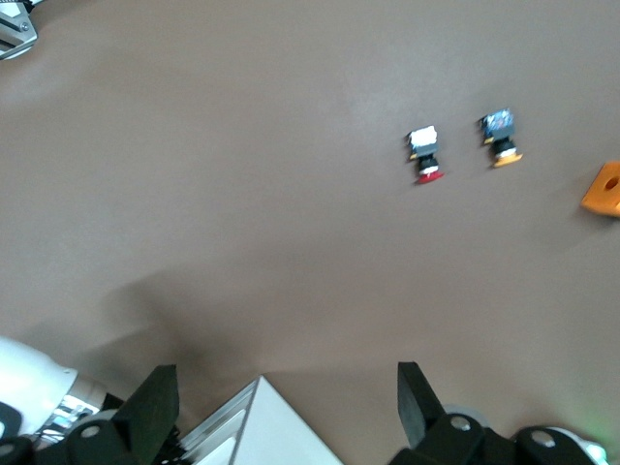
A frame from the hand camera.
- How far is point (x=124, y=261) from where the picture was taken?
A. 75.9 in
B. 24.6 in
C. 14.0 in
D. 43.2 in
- B.
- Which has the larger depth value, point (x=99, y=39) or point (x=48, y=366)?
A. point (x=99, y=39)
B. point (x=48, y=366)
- A.
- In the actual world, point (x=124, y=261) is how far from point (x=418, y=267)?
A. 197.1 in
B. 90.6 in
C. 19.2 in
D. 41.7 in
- C.
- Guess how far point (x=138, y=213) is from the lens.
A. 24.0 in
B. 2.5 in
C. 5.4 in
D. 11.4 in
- A.
